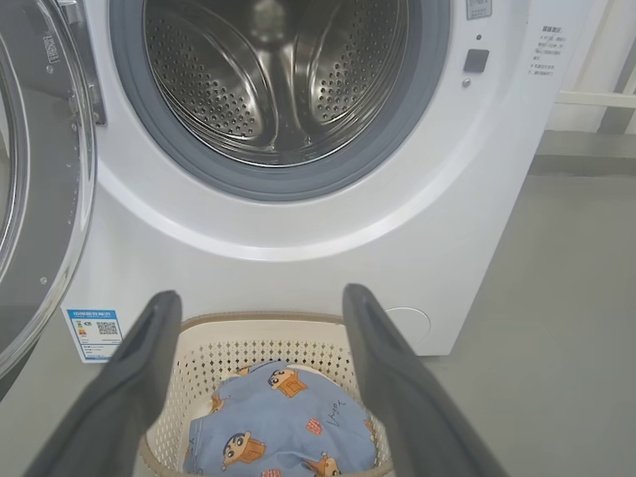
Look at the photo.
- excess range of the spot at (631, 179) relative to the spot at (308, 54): 36.7 inches
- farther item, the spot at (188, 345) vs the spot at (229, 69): the spot at (188, 345)
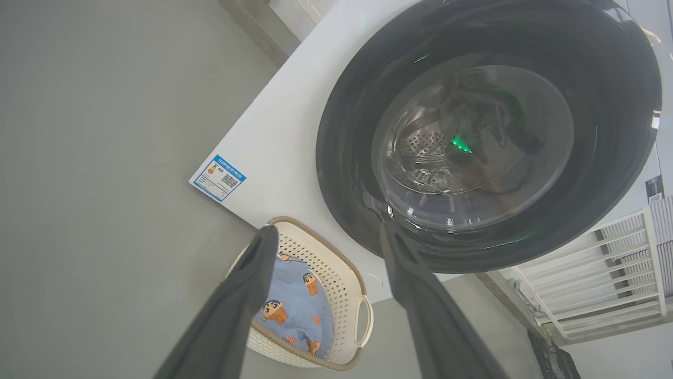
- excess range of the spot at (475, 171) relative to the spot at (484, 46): 6.5 inches
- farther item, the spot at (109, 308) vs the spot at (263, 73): the spot at (263, 73)
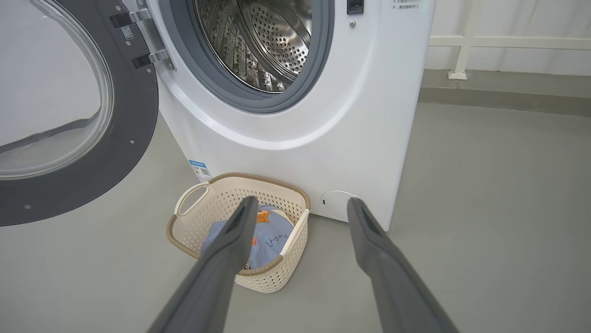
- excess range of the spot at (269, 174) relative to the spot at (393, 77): 9.8 inches
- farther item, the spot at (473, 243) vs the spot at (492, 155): the spot at (492, 155)
